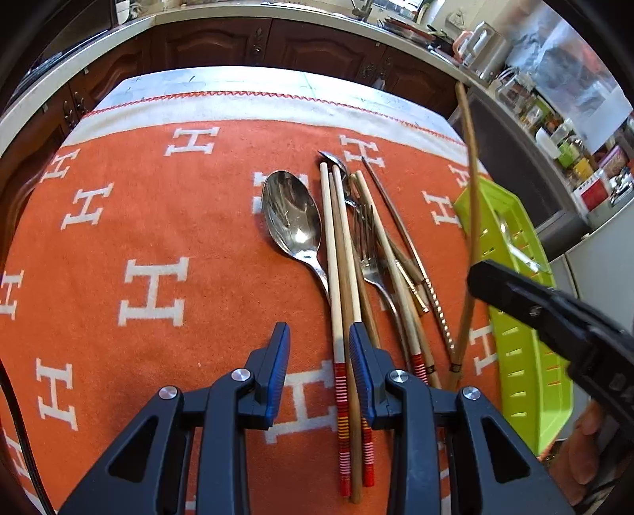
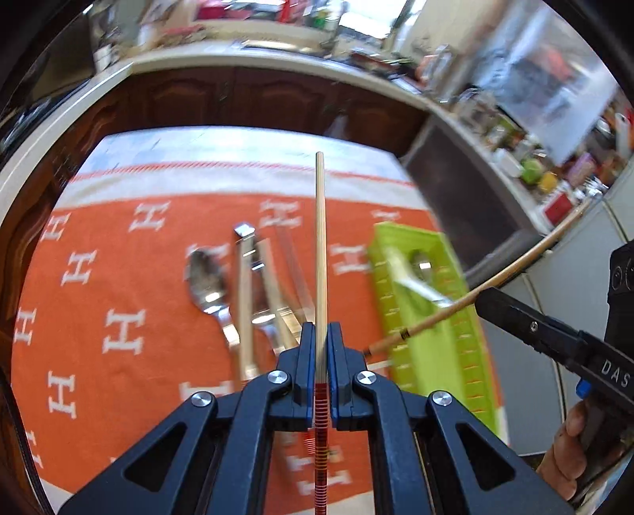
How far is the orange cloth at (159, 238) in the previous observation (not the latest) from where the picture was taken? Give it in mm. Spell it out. One hundred forty millimetres
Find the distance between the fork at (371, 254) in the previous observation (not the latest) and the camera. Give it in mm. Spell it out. One hundred seventy-six millimetres
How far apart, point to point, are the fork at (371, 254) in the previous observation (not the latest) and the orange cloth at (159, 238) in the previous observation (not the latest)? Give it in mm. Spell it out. One hundred fifty-two millimetres
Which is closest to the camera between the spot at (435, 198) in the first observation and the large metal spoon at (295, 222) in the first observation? The large metal spoon at (295, 222) in the first observation
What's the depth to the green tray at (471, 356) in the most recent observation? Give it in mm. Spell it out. Two hundred forty-five millimetres
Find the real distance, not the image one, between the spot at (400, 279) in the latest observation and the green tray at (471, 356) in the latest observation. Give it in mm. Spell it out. One hundred thirty-nine millimetres
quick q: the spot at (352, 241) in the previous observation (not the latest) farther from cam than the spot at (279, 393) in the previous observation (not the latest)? Yes
